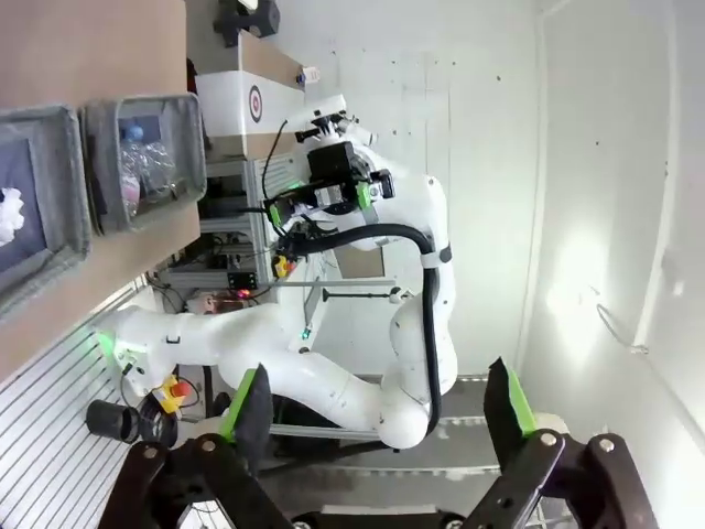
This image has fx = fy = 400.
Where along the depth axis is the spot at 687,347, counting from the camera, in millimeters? 1344 mm
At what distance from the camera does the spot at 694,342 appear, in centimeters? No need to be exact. 130 cm
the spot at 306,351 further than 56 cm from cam yes
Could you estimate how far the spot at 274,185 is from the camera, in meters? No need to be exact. 2.06 m
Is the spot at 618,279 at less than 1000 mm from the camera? no
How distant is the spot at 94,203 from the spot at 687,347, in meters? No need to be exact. 2.14 m
